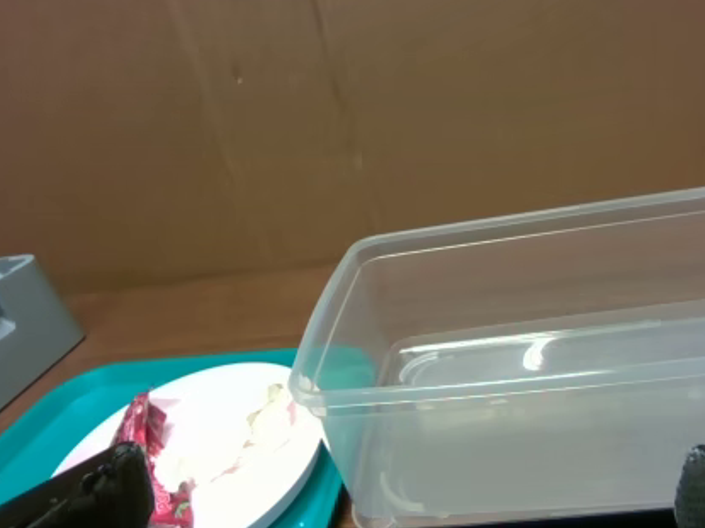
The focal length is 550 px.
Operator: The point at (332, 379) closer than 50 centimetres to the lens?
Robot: yes
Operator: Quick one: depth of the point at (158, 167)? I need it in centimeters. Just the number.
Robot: 66.0
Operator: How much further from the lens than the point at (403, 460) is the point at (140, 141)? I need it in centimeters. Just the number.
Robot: 37.9
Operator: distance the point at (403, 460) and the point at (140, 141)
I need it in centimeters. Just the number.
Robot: 51.7
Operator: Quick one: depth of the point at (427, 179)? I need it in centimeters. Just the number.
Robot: 59.6
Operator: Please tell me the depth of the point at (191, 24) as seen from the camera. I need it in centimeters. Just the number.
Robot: 57.4
